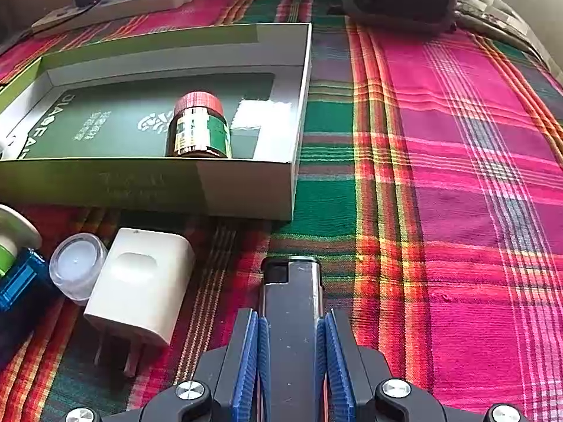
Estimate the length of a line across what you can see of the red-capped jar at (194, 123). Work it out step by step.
Real span ≈ 2.7 cm
Edge pixels: (169, 123), (227, 124)
Apparent span = sqrt((227 - 169)^2 + (124 - 123)^2) = 58 px
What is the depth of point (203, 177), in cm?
14.5
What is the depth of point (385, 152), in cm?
19.0
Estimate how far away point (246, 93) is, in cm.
22.7
